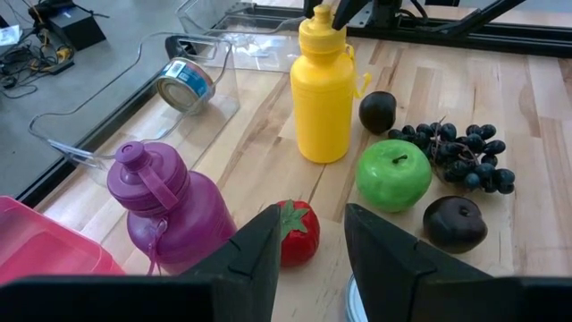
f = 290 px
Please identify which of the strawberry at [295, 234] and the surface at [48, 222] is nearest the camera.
The closer one is the strawberry at [295, 234].

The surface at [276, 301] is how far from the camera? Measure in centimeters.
It's roughly 29.2 cm from the lens.

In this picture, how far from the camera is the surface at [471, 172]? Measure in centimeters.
Estimated at 33.1 cm.

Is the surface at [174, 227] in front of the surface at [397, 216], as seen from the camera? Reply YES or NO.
YES

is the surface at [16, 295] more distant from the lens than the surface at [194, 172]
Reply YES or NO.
NO

